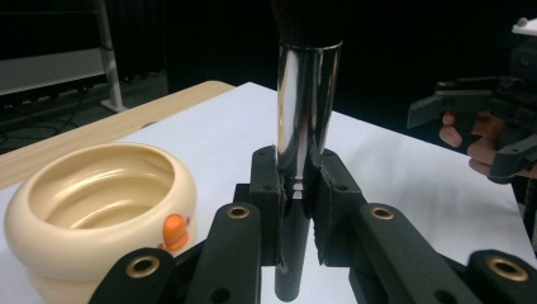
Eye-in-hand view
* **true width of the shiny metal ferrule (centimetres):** 1.4
